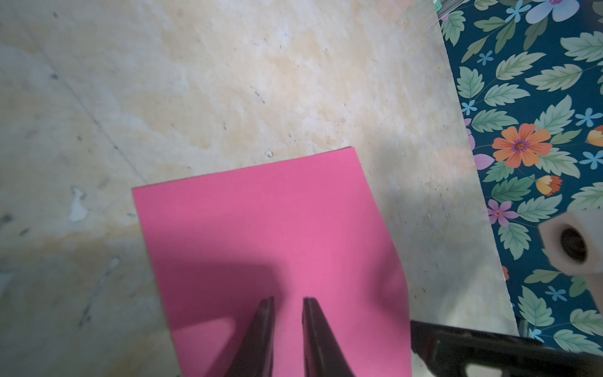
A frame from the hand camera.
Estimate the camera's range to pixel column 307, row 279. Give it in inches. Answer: 4.6 in
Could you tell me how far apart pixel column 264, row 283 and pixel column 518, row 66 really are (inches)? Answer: 27.2 in
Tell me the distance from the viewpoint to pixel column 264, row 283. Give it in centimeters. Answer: 10.2 cm
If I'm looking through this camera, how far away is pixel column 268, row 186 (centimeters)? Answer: 11.3 cm
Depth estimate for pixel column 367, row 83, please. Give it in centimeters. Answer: 20.5 cm
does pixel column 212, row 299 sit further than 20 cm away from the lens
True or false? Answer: false
